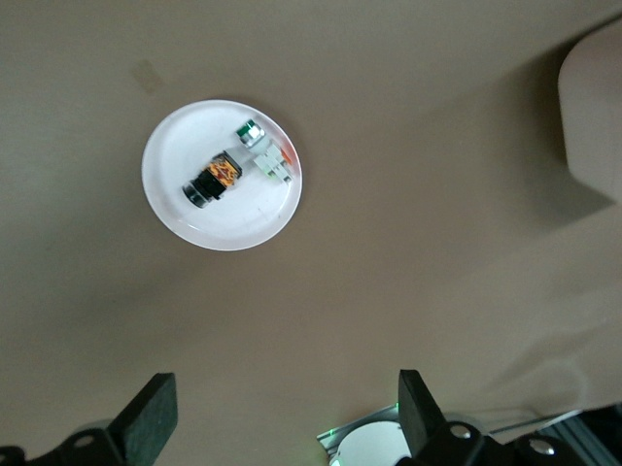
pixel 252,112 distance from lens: 42 centimetres.
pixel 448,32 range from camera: 42 centimetres.
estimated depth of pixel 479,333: 63 centimetres.
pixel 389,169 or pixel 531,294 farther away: Pixel 531,294.
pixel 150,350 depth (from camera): 56 centimetres.
